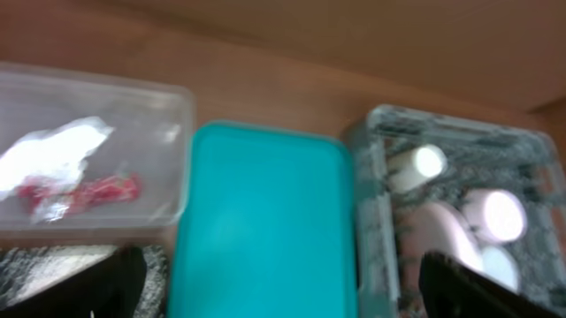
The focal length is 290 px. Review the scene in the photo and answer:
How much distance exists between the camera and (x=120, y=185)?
415 millimetres

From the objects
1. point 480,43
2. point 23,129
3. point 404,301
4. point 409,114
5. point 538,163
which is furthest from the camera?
point 538,163

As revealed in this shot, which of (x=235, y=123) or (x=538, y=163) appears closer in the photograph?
(x=235, y=123)

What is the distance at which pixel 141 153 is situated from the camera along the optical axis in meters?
0.457

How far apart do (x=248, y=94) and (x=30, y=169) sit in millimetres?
353

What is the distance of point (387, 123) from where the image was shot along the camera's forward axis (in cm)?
57.6

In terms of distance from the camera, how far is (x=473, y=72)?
0.692 metres

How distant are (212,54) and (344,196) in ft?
1.233

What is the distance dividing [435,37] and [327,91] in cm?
24.3

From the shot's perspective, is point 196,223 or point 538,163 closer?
point 196,223

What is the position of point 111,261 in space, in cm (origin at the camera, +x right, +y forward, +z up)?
(-4.8, 7.9, -2.8)

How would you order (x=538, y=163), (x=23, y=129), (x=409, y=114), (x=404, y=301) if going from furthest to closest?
(x=538, y=163) → (x=409, y=114) → (x=404, y=301) → (x=23, y=129)

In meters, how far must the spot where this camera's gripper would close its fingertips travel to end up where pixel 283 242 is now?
0.416

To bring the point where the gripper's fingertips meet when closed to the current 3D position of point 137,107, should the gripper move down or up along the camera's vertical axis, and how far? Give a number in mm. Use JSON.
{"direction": "up", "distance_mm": 120}

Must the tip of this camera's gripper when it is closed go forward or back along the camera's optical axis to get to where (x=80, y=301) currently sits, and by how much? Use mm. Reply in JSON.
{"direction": "back", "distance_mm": 30}

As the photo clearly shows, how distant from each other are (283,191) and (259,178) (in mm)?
49

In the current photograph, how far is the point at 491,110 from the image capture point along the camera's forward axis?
809 mm

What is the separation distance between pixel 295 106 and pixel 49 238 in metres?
0.453

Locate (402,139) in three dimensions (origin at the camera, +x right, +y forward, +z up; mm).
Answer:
(259, 622, 45)

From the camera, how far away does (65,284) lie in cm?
6.6

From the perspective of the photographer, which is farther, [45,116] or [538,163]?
[538,163]

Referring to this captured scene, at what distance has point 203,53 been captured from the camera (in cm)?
55.0

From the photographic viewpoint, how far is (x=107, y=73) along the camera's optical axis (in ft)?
1.563

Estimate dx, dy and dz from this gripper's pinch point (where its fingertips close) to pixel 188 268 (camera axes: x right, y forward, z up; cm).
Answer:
(-14.3, 34.0, -13.1)

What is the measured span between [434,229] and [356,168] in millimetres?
170

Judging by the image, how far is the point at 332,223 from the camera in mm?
538

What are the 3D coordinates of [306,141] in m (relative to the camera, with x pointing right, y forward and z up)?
(0.045, 0.568, 0.035)
